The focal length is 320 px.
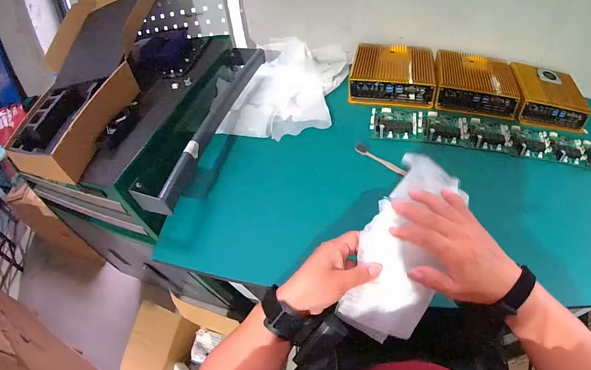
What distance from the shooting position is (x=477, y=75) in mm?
572

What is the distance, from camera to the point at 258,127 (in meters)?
0.64

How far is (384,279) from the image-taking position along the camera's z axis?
33.2 centimetres

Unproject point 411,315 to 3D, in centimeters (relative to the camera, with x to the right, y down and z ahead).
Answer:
(12.6, 15.1, 32.4)

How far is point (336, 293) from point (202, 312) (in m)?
0.75

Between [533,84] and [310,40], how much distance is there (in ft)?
1.85

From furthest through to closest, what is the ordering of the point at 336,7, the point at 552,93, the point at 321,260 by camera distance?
the point at 336,7 → the point at 552,93 → the point at 321,260

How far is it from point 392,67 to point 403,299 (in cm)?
49.8

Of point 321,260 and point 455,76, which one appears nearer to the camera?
point 321,260

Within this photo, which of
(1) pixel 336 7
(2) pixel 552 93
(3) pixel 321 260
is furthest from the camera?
(1) pixel 336 7

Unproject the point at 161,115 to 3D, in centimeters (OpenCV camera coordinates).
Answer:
(-26.6, -12.9, 56.4)

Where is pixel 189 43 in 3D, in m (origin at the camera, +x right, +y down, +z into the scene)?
(-0.298, -0.358, 0.742)

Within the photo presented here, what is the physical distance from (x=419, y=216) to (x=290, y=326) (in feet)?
0.59

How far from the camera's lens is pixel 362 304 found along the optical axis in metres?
0.33

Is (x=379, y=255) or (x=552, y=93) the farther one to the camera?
(x=552, y=93)

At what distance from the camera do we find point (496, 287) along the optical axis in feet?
0.81

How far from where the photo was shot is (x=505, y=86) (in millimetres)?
538

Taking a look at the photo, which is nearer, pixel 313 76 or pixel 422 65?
pixel 422 65

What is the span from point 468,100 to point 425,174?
37.2cm

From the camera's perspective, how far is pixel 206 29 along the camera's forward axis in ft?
2.37

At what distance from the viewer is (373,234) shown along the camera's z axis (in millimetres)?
343

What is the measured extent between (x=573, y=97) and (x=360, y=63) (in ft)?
1.67

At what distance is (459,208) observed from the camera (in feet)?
0.99
